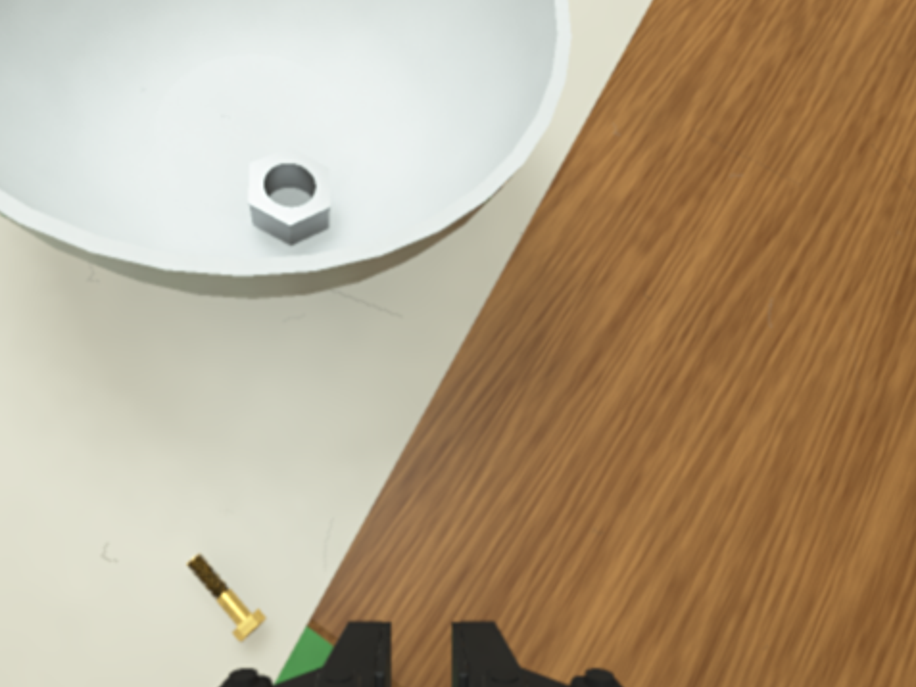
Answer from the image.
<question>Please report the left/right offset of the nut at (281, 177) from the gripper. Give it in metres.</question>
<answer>For the nut at (281, 177): 0.036m to the left.</answer>
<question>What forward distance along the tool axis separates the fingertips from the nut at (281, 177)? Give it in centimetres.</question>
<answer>About 2.8cm along the axis.</answer>
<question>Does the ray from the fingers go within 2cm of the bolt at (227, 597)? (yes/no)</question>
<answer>No</answer>
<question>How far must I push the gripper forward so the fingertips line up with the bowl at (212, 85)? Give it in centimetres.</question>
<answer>Something like 4.0cm.</answer>
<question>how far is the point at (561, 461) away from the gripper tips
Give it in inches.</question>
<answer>Estimated at 2.4in.</answer>
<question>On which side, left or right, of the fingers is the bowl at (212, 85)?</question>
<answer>My answer: left.</answer>
